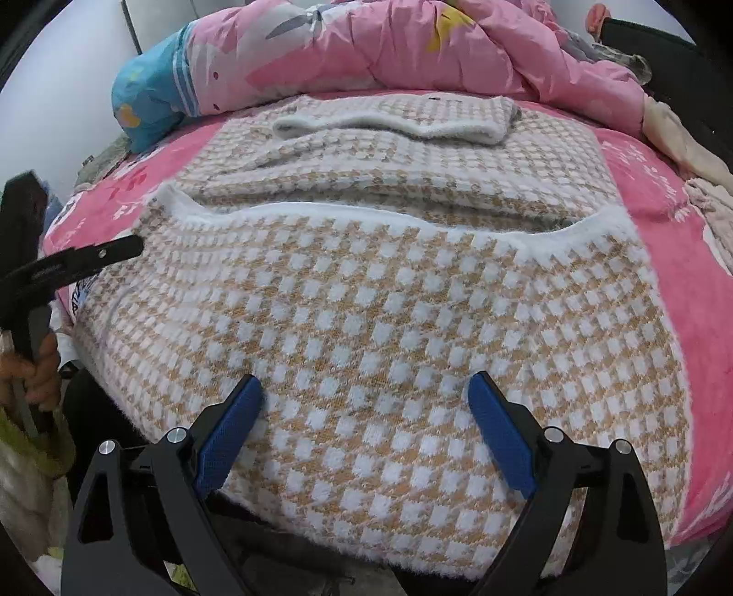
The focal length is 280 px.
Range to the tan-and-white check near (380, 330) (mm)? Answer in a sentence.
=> Looking through the camera, the tan-and-white check near (380, 330) is about 114 mm away.
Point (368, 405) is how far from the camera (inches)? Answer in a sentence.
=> From the viewpoint of this photo, point (368, 405) is 4.0 in away.
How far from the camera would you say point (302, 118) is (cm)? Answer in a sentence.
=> Point (302, 118) sits 21.9 cm from the camera.
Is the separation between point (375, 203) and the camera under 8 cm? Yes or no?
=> No
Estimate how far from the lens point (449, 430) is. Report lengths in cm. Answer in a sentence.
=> The estimated depth of point (449, 430) from the camera is 9.6 cm.
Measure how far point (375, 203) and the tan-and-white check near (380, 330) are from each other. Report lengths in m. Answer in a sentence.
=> The tan-and-white check near (380, 330) lies at a distance from point (375, 203) of about 0.081 m.
